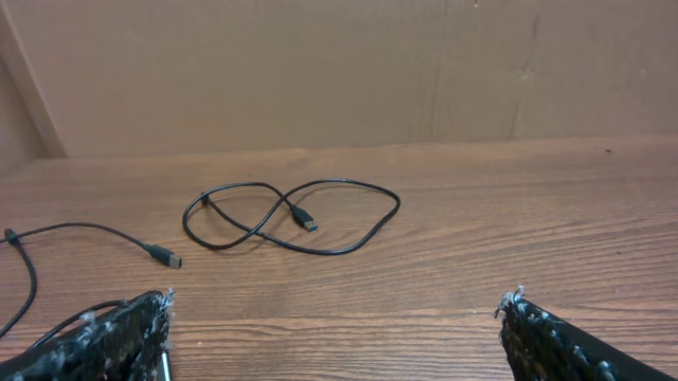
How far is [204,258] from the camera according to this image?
1.217 ft

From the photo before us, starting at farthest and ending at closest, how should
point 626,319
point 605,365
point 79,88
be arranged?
point 79,88
point 626,319
point 605,365

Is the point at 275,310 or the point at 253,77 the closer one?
the point at 275,310

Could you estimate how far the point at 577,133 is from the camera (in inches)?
24.24

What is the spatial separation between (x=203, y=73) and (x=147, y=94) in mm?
108

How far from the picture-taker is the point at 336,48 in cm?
53.9

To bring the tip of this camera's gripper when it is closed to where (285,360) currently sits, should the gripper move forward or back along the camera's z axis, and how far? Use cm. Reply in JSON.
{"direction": "forward", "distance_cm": 17.0}

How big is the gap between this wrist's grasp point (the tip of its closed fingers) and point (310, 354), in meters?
0.198

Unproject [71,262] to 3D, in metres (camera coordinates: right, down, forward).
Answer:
(-0.294, 0.079, 0.373)

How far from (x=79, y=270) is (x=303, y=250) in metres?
0.238

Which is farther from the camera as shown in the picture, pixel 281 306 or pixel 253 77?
pixel 253 77

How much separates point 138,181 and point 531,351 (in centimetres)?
58.1

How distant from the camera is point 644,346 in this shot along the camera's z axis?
0.262 meters

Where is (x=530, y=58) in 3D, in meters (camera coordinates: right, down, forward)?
(0.306, -0.213, 0.550)

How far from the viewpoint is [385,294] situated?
317 mm

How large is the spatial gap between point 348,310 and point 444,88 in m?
0.420

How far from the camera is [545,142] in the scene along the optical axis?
59.6 cm

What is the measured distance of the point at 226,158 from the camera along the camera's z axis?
0.596m

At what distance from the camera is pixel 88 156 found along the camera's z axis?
63.0 cm

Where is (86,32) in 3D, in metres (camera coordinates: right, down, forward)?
(-0.393, -0.246, 0.527)

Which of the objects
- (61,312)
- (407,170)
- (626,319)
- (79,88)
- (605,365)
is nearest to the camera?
(605,365)

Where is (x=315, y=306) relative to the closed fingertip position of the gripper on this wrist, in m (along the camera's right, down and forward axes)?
(-0.022, 0.070, 0.213)

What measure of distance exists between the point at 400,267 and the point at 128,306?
29.3 centimetres

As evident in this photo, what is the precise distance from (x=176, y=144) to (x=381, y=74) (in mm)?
383

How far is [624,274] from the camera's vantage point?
32.5 cm

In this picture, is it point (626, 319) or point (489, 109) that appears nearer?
point (626, 319)

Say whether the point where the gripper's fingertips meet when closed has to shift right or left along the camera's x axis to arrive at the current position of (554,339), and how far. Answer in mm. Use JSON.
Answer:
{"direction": "right", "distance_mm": 47}
